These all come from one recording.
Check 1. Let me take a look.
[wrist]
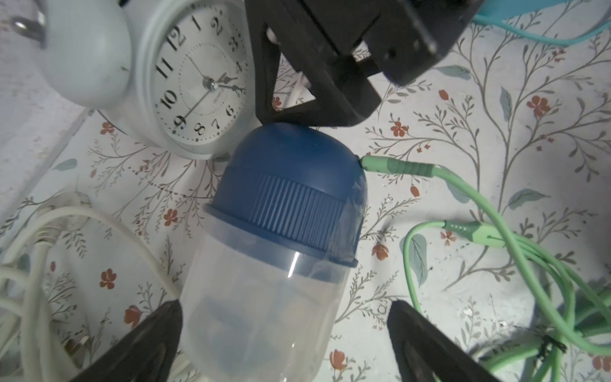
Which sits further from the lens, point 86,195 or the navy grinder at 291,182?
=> point 86,195
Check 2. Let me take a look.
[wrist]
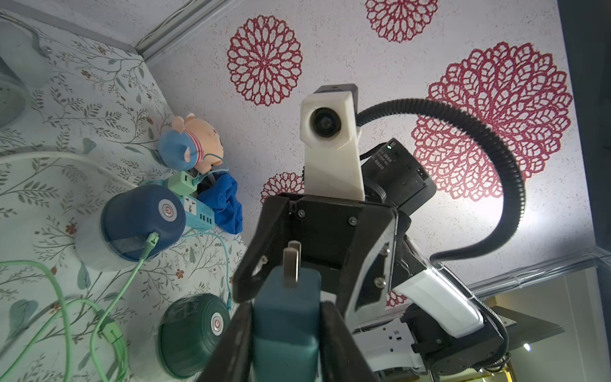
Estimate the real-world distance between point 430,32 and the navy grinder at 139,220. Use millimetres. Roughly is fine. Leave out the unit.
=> 730
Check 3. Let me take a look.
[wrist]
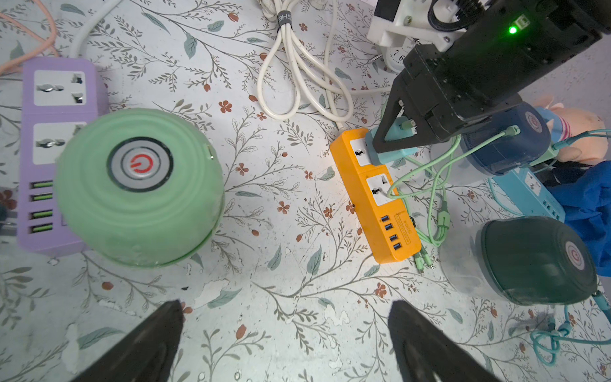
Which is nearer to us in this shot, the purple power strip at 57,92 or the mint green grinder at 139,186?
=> mint green grinder
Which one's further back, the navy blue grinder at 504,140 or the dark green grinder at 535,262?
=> navy blue grinder
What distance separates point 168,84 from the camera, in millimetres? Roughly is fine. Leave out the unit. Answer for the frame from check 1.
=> 106
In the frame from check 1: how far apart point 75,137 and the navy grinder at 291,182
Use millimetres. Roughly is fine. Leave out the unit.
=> 279
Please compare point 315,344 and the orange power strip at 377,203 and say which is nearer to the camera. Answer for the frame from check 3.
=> point 315,344
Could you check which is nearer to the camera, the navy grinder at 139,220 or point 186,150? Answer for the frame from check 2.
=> navy grinder at 139,220
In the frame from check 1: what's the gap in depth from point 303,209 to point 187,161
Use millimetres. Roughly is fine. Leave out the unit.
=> 105
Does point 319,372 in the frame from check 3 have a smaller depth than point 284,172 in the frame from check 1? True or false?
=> false
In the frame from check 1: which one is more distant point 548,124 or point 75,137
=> point 75,137
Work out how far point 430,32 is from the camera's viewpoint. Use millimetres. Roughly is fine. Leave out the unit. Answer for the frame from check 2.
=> 577
